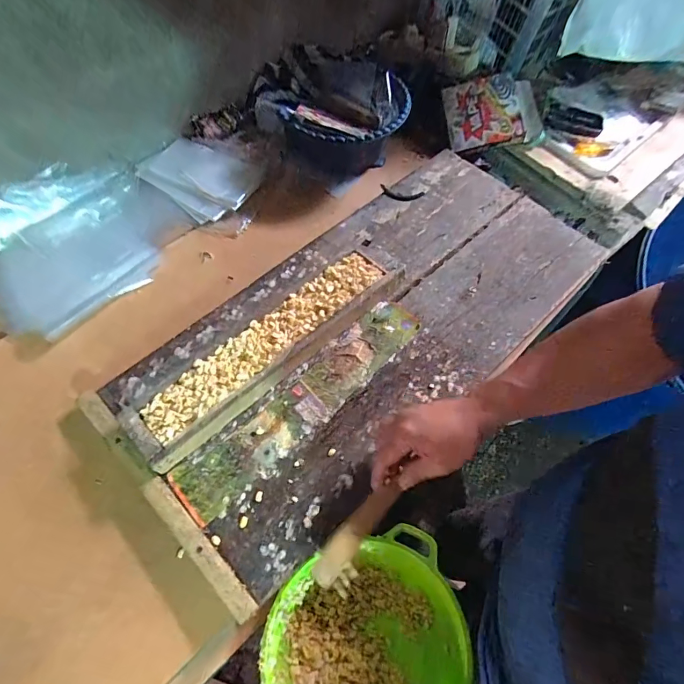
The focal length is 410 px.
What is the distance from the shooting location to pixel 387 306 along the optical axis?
61.9 centimetres

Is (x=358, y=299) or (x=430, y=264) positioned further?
(x=430, y=264)

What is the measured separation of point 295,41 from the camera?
81.2 cm

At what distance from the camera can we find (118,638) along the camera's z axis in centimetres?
42.5

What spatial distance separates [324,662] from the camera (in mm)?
455

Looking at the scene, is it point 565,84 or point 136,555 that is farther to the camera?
point 565,84

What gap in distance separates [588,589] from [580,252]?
0.551 metres

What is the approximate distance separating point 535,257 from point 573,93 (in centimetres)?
46.4

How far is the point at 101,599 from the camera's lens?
1.455ft

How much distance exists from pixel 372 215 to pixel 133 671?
2.260ft

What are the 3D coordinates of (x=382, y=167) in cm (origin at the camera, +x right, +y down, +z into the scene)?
(8.0, -33.8, 81.4)

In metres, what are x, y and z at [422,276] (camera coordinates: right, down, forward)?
(0.126, -0.101, 0.648)

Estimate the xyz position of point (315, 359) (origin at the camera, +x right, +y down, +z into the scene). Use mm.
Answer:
(-37, 25, 574)

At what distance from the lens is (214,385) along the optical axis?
0.513m

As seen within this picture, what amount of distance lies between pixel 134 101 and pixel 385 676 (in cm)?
89.6

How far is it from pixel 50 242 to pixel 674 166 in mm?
1164

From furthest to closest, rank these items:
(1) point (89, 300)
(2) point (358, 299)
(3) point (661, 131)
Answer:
(3) point (661, 131)
(1) point (89, 300)
(2) point (358, 299)

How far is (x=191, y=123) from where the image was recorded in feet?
2.580

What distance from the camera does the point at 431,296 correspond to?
0.635 m

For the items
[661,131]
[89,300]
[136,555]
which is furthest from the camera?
[661,131]

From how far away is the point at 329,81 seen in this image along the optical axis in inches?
32.43

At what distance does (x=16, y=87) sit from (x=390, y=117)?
1.851ft

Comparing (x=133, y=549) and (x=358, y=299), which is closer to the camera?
(x=133, y=549)
